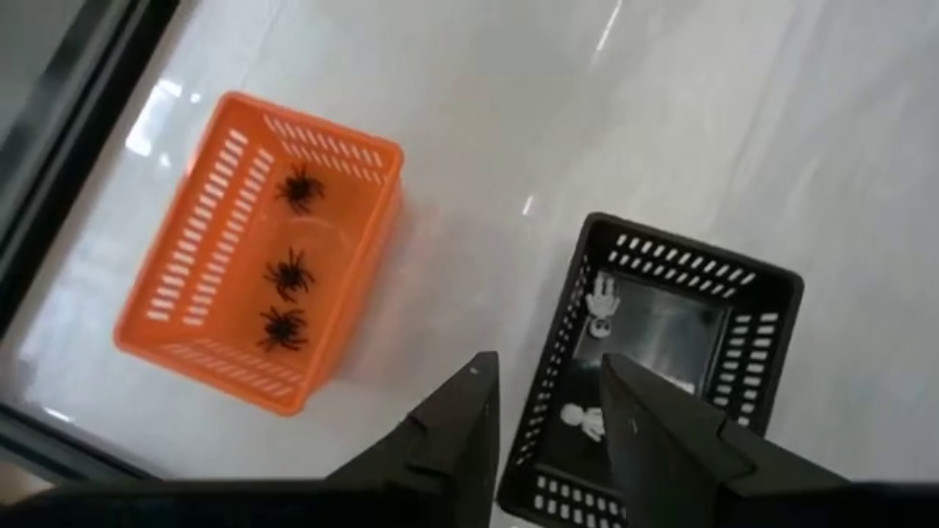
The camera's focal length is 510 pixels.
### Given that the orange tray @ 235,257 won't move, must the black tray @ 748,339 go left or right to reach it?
Left.

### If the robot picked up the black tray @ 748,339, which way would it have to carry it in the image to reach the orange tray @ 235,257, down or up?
Up.

